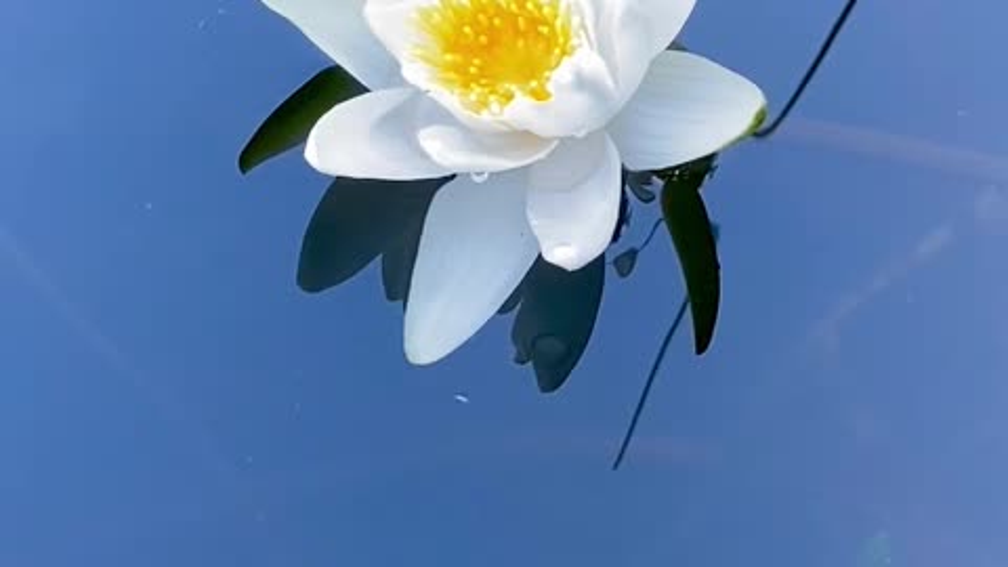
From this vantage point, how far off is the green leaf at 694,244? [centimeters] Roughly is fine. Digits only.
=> 55
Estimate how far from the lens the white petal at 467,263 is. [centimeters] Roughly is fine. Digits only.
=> 52
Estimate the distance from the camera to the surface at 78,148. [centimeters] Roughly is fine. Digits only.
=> 59
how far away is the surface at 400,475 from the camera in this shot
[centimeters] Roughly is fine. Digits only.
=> 54
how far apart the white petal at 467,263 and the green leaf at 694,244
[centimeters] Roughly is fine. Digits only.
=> 6
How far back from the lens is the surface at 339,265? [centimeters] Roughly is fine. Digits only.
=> 56
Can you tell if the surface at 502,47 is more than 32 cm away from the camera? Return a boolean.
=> True
